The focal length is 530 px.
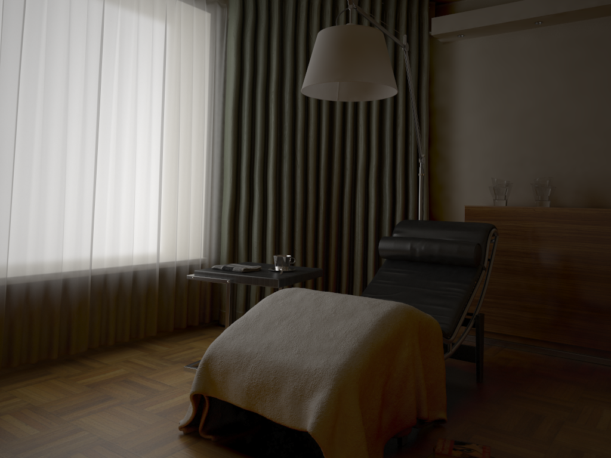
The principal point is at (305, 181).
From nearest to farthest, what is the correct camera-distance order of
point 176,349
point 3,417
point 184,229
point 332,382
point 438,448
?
1. point 332,382
2. point 438,448
3. point 3,417
4. point 176,349
5. point 184,229

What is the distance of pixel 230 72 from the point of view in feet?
12.3

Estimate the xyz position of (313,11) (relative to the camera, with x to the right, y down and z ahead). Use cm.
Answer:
(6, -124, 385)

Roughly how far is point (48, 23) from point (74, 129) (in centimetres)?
56

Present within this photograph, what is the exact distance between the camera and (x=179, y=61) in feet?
11.3

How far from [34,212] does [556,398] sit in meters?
2.72

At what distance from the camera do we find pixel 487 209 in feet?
11.3

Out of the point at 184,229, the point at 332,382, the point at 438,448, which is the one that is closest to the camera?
the point at 332,382

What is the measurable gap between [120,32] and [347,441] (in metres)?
2.55

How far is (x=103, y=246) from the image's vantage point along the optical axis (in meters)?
3.02

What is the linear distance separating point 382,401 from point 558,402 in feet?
3.58

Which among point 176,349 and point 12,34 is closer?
point 12,34

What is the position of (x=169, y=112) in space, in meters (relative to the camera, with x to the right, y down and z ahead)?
(-0.88, -0.45, 3.42)

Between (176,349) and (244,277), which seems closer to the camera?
(244,277)

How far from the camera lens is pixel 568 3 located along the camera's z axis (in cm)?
340

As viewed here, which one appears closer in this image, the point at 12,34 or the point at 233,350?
the point at 233,350

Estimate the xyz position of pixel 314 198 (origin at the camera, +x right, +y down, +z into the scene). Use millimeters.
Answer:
(67, 125, 3808)

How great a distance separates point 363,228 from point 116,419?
7.30 feet

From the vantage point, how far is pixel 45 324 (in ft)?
9.05

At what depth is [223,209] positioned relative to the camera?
148 inches

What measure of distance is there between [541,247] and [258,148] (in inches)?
77.0

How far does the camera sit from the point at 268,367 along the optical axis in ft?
5.86

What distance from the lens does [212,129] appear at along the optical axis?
3691 mm
